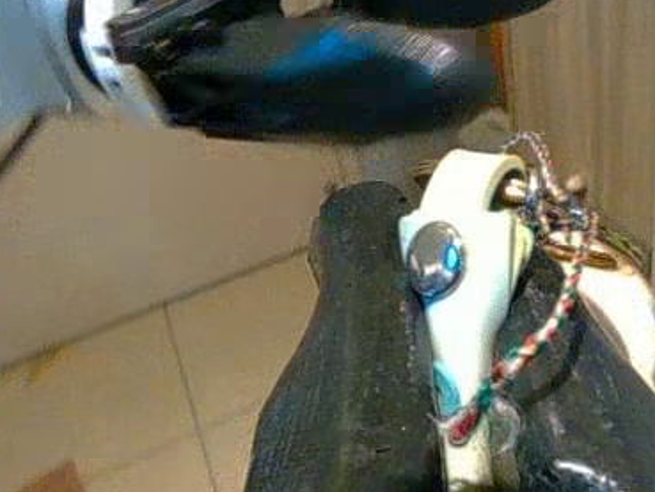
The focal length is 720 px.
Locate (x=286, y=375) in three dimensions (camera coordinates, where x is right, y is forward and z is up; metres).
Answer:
(-0.004, 0.069, -0.012)

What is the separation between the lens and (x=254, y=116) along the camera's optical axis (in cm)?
18.1

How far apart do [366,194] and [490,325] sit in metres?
0.027

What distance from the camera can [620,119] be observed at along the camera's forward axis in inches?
35.24

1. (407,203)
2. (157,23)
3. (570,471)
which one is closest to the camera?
(570,471)

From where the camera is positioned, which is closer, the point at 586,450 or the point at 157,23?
the point at 586,450

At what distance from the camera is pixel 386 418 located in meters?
0.061

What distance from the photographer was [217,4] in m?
0.180

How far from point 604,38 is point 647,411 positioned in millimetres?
912

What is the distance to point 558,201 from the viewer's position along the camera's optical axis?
0.266 feet

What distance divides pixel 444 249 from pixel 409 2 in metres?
0.141

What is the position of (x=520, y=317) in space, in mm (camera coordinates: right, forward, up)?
(19, 70, -7)

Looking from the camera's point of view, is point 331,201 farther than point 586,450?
Yes

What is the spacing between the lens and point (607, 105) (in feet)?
2.977

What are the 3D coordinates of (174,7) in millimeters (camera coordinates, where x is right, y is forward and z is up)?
(-39, 180, 61)

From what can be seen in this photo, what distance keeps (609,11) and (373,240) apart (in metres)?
0.887

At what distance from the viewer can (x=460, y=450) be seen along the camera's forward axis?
6.6 cm

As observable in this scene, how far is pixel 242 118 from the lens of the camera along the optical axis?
0.604 feet

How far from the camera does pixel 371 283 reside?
7.3 cm

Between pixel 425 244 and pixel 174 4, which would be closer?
pixel 425 244

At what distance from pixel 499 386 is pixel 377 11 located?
159mm

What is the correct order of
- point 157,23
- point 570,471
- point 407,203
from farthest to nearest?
1. point 157,23
2. point 407,203
3. point 570,471

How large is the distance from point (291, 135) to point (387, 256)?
0.111 metres
